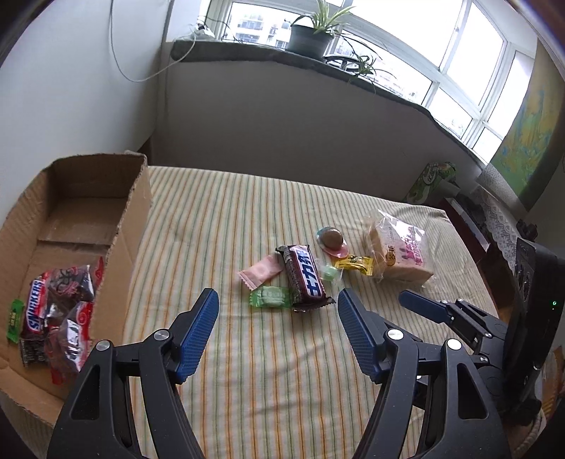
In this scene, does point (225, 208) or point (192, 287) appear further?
point (225, 208)

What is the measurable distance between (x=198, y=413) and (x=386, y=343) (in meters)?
0.14

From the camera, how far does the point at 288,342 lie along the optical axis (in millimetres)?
171

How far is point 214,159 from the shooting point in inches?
27.69

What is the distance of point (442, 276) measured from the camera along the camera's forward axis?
28.4 cm

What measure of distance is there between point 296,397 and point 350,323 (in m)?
0.10

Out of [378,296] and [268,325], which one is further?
[378,296]

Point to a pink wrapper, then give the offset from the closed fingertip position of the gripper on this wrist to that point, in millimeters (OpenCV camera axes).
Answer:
[333,238], offset (65, -30, 122)

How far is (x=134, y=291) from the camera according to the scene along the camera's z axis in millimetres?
159

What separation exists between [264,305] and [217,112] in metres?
0.62

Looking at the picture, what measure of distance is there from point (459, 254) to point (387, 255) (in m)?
0.27

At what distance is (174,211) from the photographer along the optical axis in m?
0.23

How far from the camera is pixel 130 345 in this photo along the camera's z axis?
0.219 ft

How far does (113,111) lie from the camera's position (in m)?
0.31

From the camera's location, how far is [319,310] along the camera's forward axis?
0.20m

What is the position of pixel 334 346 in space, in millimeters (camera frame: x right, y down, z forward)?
(51, 102, 177)

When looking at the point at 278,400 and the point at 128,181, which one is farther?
the point at 128,181

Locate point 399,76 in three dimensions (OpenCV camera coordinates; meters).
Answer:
(0.859, -1.128, 1.061)
